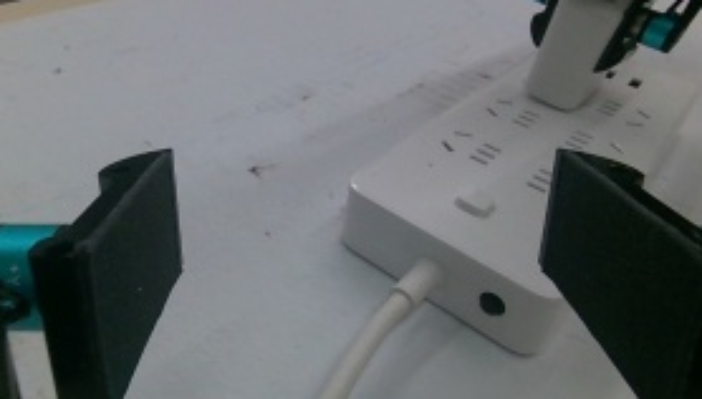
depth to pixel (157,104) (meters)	0.297
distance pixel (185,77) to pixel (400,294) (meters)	0.210
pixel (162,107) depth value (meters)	0.296
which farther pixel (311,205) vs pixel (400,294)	pixel (311,205)
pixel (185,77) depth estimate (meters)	0.325
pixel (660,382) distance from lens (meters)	0.080
